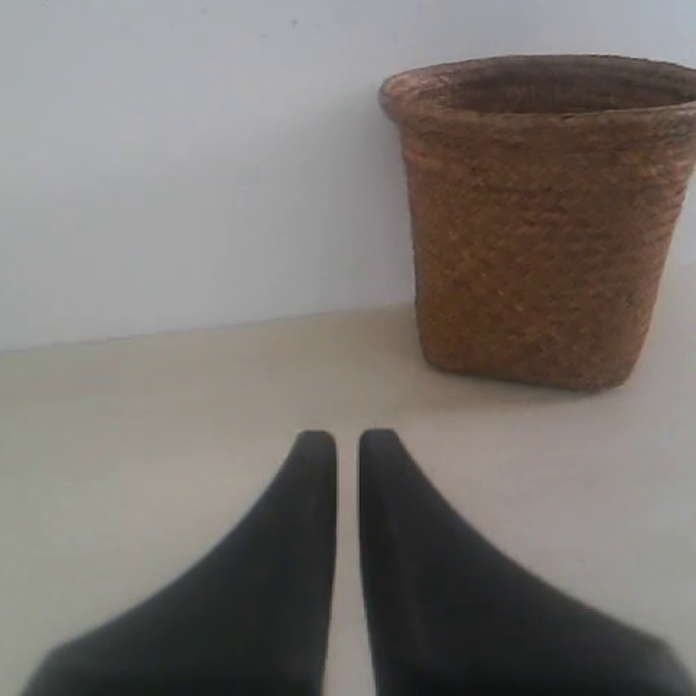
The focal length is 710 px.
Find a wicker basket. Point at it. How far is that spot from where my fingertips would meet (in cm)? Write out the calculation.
Where the fingertips would meet: at (359, 506), depth ≈ 12.0 cm
Wicker basket: at (554, 218), depth ≈ 47.3 cm
Forward = object depth − fingertip depth = 47.3 − 12.0 = 35.3 cm
Right of the fingertips ≈ 13.4 cm
Down from the fingertips ≈ -9.6 cm
Distance = √(forward² + right² + down²) = √(35.3² + 13.4² + (-9.6)²) = 39.0 cm
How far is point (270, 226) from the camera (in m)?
0.64
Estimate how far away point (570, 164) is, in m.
0.45
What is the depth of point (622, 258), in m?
0.49
